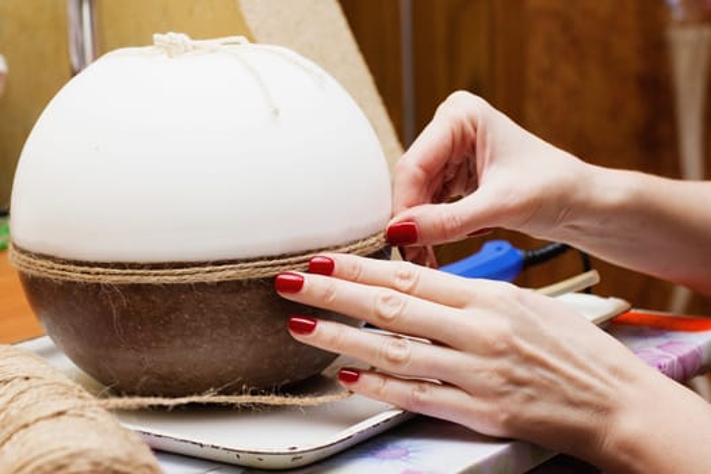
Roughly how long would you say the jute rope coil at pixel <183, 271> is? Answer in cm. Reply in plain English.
Probably 17.5 centimeters.
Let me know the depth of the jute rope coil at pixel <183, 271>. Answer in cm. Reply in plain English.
Estimated at 70.6 centimeters.
